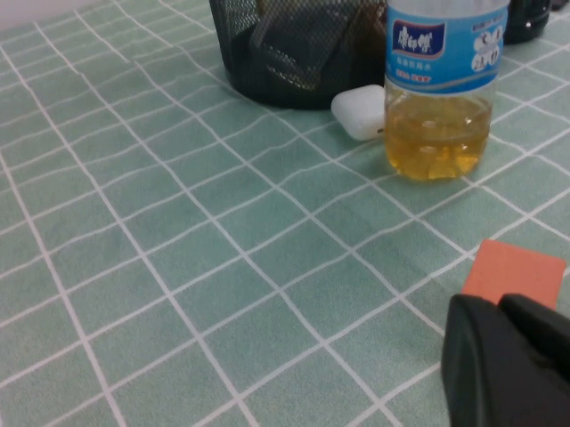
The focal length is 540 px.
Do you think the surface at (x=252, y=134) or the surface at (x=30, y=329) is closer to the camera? Looks like the surface at (x=30, y=329).
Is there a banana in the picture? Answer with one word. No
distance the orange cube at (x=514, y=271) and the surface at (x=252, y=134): Roughly 8.9 inches in a straight line.
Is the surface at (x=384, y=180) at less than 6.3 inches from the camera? No
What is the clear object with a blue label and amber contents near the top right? It is a plastic bottle partly filled with an amber liquid.
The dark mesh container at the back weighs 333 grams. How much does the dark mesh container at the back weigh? The dark mesh container weighs 333 grams.
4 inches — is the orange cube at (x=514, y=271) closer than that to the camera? No
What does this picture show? A surface with a green-and-white checked pattern holds a labelled bottle of amber liquid, a dark mesh container, a small white object and an orange-red block near a dark gripper.
